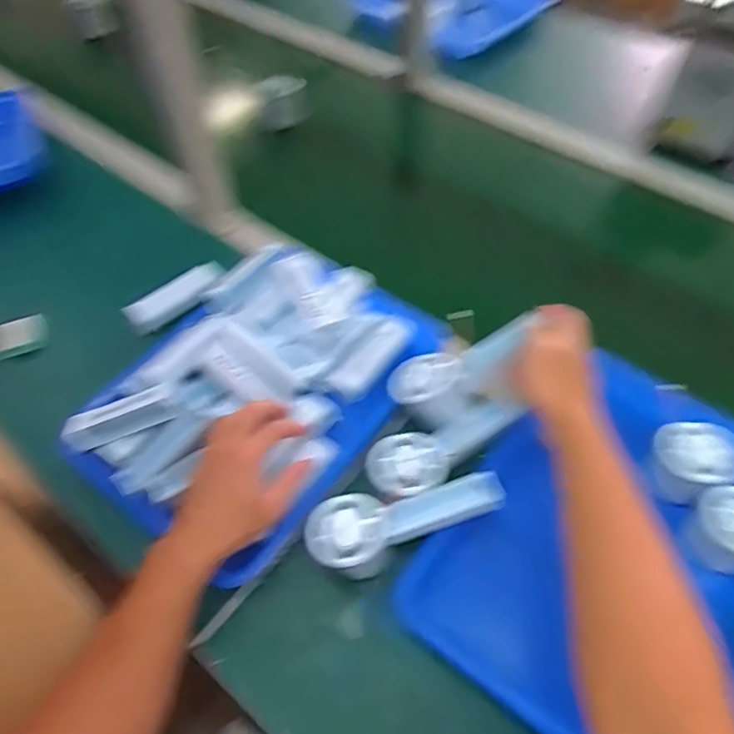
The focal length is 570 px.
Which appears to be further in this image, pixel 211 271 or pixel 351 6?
pixel 351 6

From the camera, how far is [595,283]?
3.917 feet

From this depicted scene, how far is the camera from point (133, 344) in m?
0.661

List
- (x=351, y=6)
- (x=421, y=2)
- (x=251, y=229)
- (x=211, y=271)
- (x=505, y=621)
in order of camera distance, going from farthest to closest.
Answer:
(x=351, y=6) > (x=421, y=2) > (x=251, y=229) > (x=211, y=271) > (x=505, y=621)

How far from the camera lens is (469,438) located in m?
0.526

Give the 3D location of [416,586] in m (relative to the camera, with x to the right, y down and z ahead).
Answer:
(0.041, 0.182, 0.475)

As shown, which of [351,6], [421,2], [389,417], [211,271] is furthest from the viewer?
[351,6]

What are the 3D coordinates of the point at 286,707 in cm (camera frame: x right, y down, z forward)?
(-6.2, 26.1, 43.9)

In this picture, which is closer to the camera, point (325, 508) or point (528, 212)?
point (325, 508)

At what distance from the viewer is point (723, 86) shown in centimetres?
77.1

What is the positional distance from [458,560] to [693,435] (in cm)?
23.2

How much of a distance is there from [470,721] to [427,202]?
2.869 ft

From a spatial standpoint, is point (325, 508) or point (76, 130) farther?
point (76, 130)

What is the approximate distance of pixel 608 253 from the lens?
3.755 feet

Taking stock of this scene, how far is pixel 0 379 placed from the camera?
0.655 m

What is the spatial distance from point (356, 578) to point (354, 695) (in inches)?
3.38

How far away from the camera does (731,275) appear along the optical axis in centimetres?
112.9

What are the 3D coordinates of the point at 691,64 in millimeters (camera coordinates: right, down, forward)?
(428, -399, 755)

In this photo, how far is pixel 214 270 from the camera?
0.694 metres

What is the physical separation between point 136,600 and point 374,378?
0.967 ft

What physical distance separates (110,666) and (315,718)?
0.159 metres

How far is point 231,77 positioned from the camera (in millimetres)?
1443

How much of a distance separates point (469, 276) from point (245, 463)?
2.660ft
